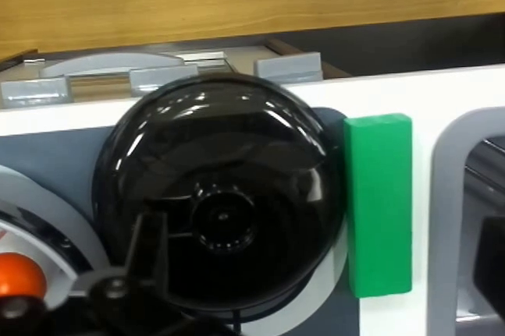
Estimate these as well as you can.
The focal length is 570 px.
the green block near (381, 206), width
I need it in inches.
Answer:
roughly 1.2 inches
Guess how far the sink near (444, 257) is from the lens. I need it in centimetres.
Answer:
About 29.9 centimetres.
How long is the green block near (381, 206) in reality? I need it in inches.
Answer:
3.6 inches, roughly.
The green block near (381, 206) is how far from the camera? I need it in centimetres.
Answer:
27.4 centimetres from the camera.
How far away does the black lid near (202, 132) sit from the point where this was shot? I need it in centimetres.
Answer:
Maybe 26.1 centimetres.
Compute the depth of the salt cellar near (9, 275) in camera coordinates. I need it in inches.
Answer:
About 9.2 inches from the camera.
